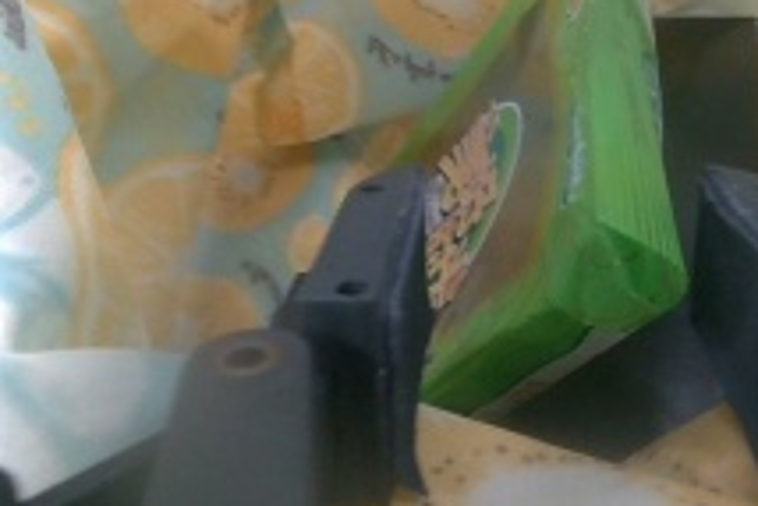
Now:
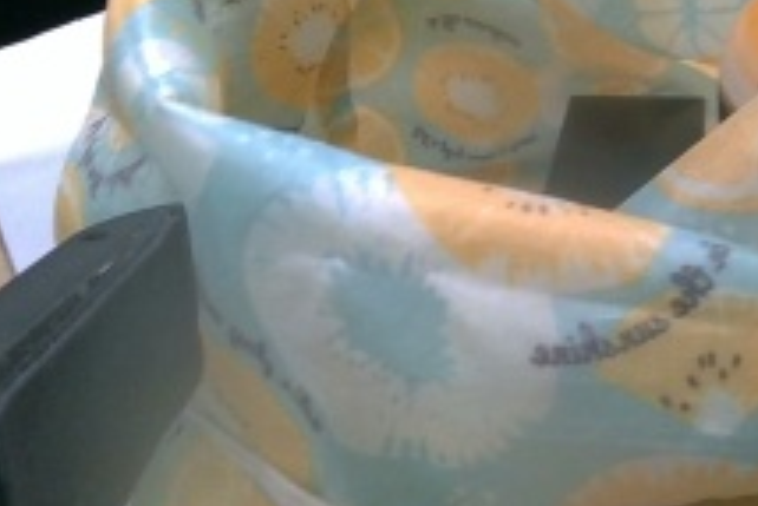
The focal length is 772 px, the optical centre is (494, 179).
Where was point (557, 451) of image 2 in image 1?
out of view
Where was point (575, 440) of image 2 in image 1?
out of view
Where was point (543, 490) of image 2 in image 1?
out of view
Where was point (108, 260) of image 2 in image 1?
on the gripper
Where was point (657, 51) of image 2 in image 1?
out of view
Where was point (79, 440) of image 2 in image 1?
on the gripper
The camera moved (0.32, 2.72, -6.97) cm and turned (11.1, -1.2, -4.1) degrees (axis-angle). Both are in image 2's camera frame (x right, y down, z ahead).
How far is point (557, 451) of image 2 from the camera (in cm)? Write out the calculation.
Same point in image 1: out of view, so can't triangulate
Estimated depth ≈ 11.1 cm
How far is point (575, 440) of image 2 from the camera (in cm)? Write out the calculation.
Same point in image 1: out of view, so can't triangulate
Estimated depth ≈ 11.0 cm
